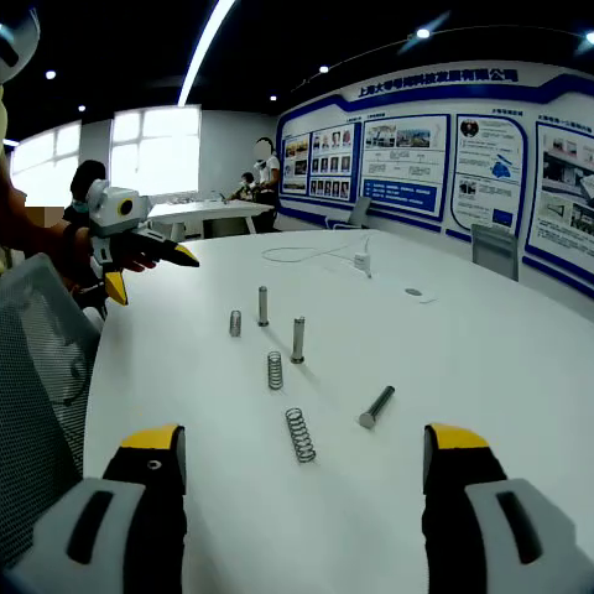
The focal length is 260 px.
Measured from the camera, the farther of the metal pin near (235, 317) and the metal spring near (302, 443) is the metal pin.
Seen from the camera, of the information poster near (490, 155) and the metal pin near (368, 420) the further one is the information poster.
